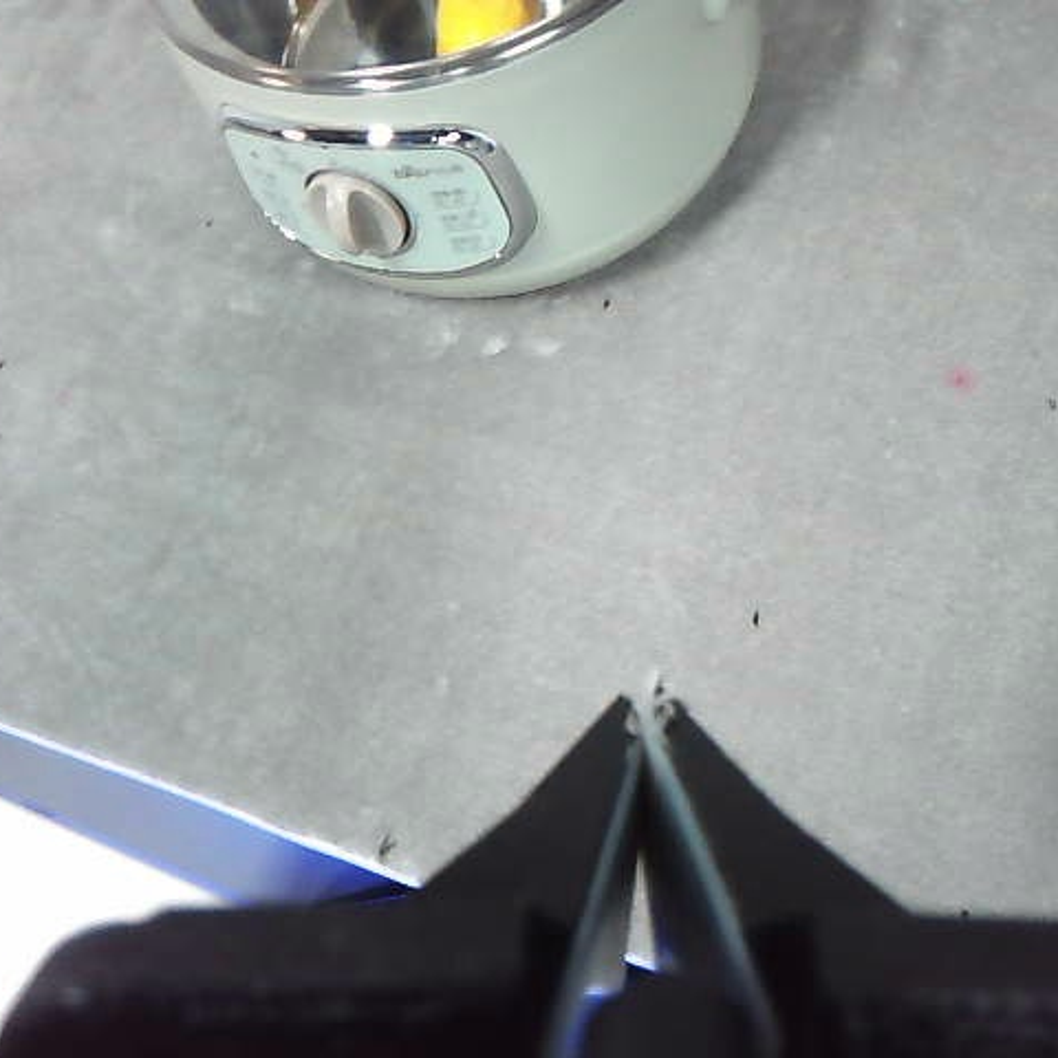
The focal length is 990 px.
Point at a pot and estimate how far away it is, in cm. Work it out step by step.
Pixel: (574, 166)
Edges: (228, 149), (728, 149)
Apparent size = 728 − 228 = 500 px
Physical size ≈ 20.2 cm
Depth = focal length × physical size ÷ apparent size = 990 × 20.2 ÷ 500 = 40.0 cm
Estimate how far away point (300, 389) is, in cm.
45.5
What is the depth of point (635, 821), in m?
0.11
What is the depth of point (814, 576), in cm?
38.7
